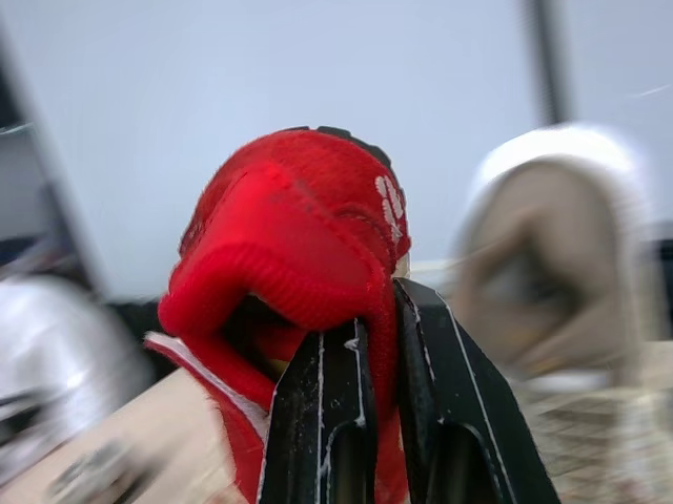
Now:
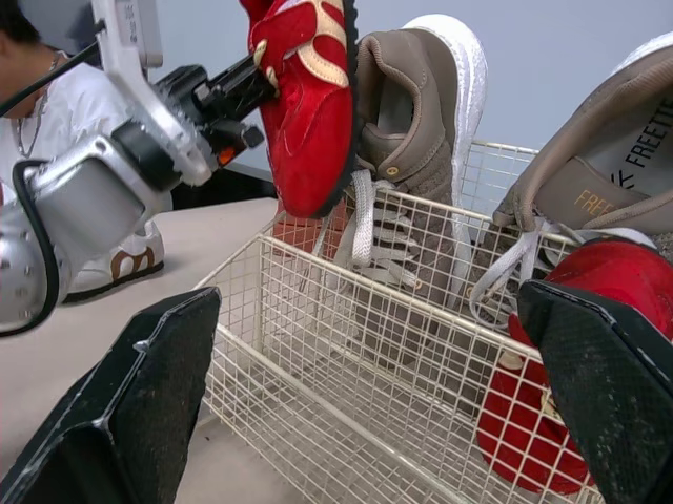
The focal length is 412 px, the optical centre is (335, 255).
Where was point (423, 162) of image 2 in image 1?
hidden
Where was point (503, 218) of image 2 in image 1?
hidden
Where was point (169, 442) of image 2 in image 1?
on the gripper
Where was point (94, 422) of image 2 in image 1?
on the gripper
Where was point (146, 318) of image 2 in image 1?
on the gripper
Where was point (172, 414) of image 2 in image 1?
on the gripper
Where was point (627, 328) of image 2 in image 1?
on the gripper
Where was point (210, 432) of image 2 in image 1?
out of view
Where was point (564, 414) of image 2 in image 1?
on the gripper
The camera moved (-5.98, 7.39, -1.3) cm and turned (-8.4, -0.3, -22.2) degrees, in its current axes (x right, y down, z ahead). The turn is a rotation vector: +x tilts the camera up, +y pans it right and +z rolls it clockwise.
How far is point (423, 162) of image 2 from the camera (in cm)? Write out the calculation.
Same point in image 1: hidden, so can't triangulate
Depth ≈ 27.3 cm
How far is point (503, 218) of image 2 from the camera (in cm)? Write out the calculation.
Same point in image 1: hidden, so can't triangulate
Depth ≈ 23.8 cm
